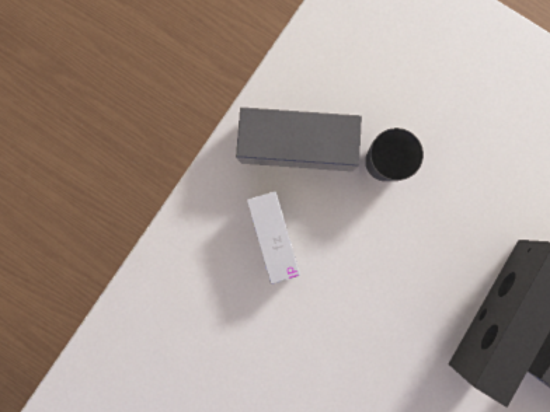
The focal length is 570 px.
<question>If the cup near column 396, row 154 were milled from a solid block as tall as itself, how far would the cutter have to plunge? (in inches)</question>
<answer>2.4</answer>
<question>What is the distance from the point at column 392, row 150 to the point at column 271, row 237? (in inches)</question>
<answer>6.0</answer>
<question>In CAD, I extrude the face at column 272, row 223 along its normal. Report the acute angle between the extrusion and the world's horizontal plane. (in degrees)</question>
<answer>90</answer>
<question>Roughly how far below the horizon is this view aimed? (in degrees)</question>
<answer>88</answer>
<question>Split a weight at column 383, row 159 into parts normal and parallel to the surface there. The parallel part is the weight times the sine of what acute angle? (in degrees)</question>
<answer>0</answer>
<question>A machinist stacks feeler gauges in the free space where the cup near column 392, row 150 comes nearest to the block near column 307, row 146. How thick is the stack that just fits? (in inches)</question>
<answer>0.3</answer>
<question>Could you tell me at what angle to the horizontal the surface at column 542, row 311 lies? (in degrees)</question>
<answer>0</answer>
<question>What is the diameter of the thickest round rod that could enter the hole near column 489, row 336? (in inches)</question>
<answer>1.0</answer>
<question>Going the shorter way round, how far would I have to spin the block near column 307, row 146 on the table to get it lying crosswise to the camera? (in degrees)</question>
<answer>4</answer>
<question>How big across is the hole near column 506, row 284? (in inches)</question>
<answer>1.0</answer>
